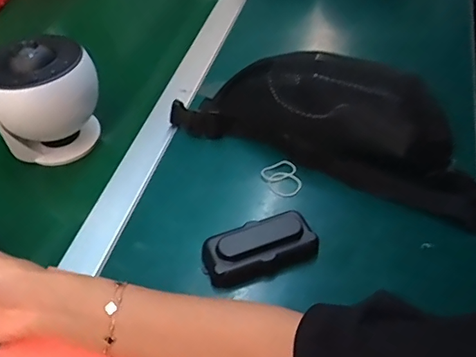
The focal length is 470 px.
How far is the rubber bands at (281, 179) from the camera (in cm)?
51.1
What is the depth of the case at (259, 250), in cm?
44.5
